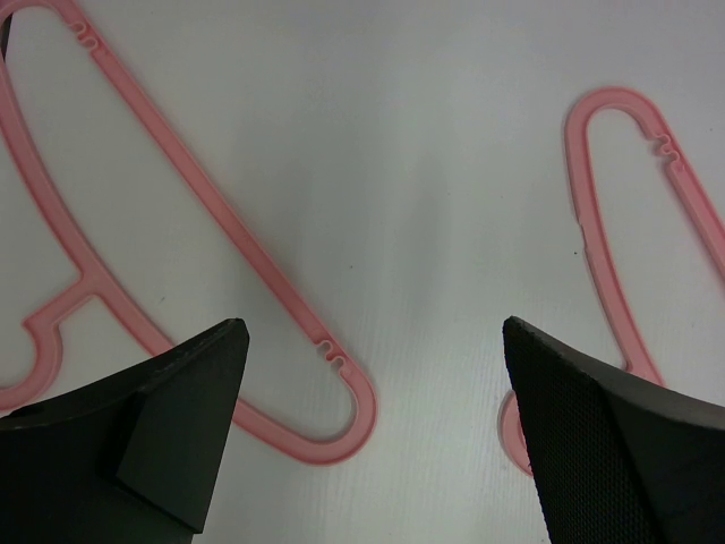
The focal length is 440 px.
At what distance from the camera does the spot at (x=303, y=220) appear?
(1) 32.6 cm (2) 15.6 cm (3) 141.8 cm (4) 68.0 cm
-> 1
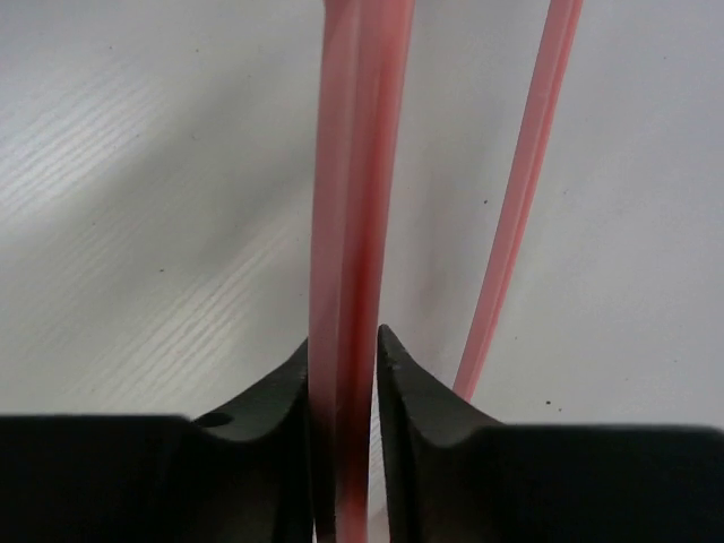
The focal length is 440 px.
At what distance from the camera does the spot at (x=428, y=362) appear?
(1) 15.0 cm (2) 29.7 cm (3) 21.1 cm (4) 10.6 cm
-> 3
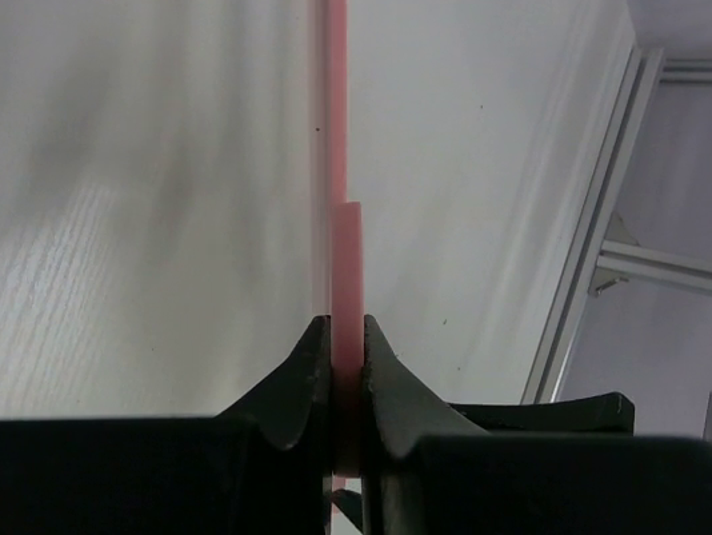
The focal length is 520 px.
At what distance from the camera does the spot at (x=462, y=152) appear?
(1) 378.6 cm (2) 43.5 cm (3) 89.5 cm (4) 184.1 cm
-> 2
